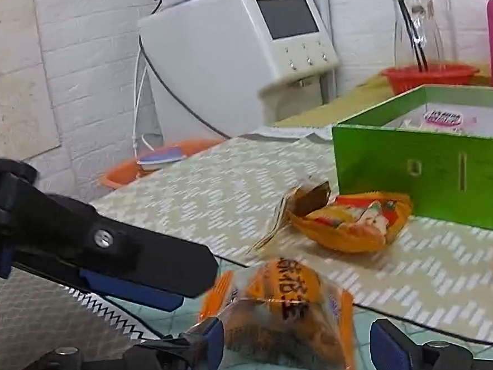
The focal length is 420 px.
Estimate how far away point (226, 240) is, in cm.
33.2
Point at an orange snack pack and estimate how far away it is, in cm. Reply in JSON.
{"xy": [357, 223], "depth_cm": 26.2}
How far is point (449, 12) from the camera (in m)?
0.729
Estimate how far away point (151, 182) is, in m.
0.512
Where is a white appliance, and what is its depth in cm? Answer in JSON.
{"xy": [242, 54], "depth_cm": 79.8}
